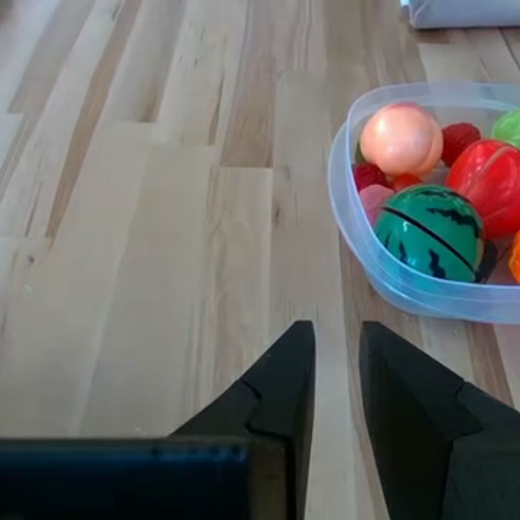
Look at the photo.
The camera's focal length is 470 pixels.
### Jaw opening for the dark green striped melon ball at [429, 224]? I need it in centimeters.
Around 5.7 centimeters, I'd say.

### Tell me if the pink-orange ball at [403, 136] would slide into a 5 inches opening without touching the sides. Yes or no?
yes

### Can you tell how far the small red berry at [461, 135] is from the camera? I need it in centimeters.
31.4 centimeters.

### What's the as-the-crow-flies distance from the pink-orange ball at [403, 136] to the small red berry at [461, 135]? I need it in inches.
2.1 inches or so.

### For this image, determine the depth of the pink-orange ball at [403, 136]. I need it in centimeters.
About 28.7 centimeters.

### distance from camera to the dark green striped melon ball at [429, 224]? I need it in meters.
Depth: 0.240 meters.

